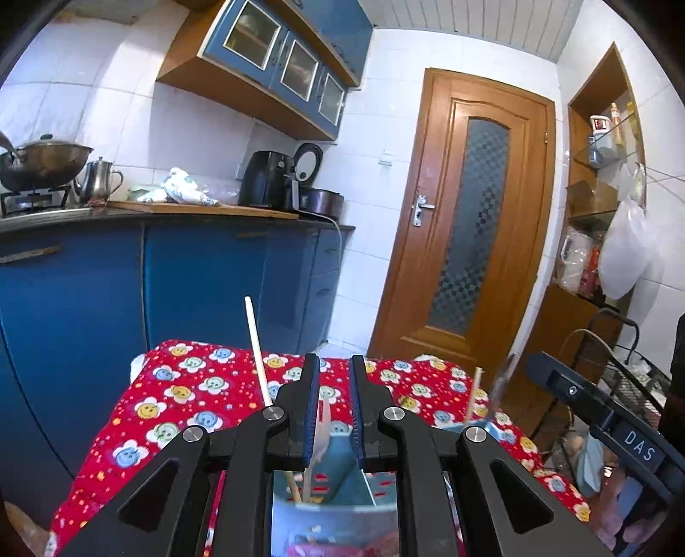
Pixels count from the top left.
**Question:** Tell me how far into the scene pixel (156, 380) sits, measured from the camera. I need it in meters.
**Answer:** ~0.3 m

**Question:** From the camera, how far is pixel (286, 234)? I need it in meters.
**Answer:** ~1.0 m

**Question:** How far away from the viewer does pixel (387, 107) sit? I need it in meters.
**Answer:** ~1.3 m

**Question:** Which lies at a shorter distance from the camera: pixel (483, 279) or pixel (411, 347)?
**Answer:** pixel (483, 279)

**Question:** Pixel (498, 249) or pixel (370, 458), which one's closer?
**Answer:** pixel (370, 458)

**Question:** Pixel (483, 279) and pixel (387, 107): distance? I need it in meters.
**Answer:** ~1.2 m

